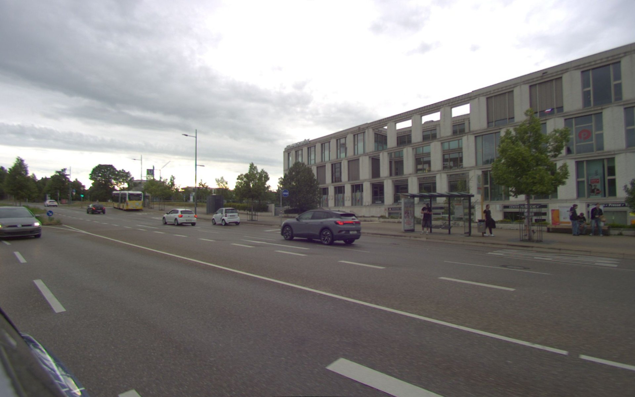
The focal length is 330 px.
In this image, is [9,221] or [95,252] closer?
[95,252]

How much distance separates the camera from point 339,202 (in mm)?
56143

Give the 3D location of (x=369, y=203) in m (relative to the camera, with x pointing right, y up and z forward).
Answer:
(8.61, -0.94, 50.02)

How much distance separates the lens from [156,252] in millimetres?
10324

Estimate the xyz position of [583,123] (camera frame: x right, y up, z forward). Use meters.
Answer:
(24.39, 6.45, 29.74)

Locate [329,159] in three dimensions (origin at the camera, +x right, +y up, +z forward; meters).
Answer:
(2.98, 6.41, 58.30)

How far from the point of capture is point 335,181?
56.7m

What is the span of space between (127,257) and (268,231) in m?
15.1

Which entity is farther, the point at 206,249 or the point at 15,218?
the point at 15,218

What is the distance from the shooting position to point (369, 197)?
165 ft

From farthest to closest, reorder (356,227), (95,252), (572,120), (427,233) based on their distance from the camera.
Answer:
(572,120) → (427,233) → (356,227) → (95,252)

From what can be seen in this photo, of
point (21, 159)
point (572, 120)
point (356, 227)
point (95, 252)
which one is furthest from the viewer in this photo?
point (21, 159)

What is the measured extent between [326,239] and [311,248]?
2.50 metres

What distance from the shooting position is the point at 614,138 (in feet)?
91.1

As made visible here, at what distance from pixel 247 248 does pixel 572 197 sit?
31617 mm

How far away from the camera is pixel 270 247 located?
12813mm

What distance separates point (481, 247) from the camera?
15.4m

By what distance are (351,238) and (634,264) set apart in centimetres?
950

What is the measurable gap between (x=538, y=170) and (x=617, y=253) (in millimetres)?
4346

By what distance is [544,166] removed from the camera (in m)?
15.2

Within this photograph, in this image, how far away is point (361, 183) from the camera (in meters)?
51.6

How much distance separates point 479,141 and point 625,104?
12.4 meters

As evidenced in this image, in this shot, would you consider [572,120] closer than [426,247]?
No
